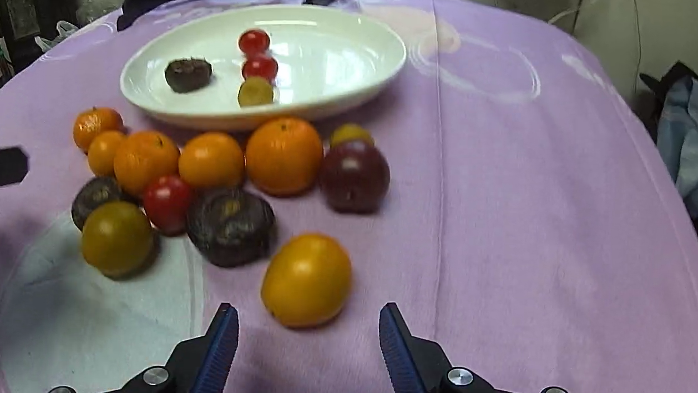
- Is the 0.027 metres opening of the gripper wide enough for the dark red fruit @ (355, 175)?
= Nope.
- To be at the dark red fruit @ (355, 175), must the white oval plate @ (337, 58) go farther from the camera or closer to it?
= closer
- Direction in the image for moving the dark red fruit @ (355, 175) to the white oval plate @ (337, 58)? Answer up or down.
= up
